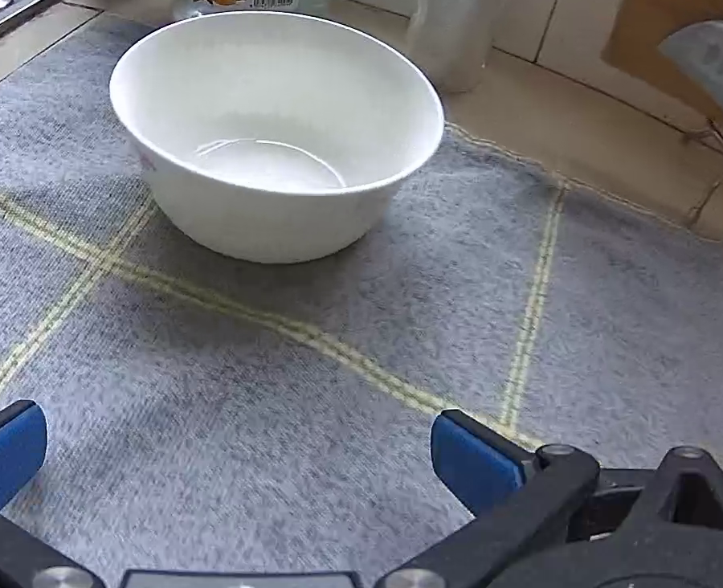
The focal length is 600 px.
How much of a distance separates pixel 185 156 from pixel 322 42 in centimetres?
7.2

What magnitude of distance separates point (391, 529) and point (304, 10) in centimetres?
26.9

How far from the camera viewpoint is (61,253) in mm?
192

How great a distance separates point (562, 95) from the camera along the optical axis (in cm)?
34.8

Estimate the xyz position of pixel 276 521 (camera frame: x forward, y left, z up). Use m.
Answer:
(0.153, 0.021, -0.062)

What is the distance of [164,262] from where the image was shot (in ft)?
0.654

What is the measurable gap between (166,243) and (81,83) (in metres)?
0.118

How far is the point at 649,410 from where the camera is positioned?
20.6cm

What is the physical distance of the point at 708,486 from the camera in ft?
0.258

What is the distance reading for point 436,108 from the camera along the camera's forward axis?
0.652ft

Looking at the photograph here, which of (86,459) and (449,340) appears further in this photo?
(449,340)

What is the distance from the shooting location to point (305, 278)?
206 mm

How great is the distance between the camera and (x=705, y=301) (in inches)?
9.91

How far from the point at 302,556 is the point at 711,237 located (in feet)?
0.877

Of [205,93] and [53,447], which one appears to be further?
[205,93]

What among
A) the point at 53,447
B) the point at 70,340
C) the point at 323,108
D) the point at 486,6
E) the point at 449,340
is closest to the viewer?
the point at 53,447

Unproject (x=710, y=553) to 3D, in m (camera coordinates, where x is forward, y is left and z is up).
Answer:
(0.058, -0.044, -0.031)

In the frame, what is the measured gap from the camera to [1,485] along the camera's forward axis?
0.093 metres

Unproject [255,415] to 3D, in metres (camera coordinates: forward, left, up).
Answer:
(0.171, 0.030, -0.036)

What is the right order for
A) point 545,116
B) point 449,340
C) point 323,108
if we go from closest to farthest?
point 449,340 → point 323,108 → point 545,116

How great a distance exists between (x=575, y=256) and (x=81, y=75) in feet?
0.814

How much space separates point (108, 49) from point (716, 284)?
13.23 inches

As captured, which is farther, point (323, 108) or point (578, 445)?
point (323, 108)
